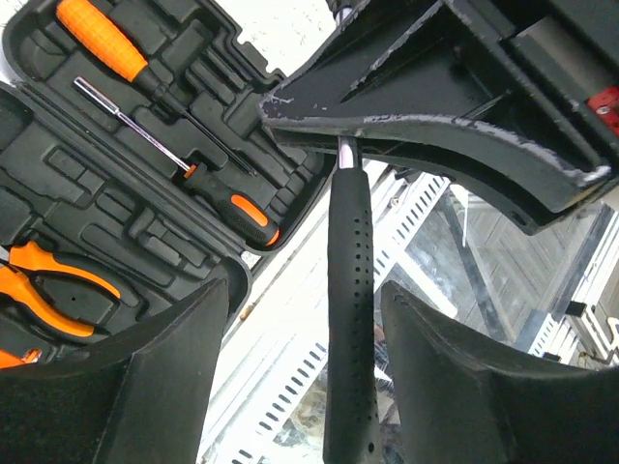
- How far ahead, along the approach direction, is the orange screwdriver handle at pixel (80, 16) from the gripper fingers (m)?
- 0.206 meters.
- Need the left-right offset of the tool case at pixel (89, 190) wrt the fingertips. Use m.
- Left by 0.164 meters.
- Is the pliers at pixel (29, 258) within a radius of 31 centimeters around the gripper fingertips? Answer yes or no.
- Yes.
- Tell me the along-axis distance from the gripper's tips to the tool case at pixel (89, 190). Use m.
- 0.126 meters.
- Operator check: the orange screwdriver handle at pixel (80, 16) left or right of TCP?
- Left.
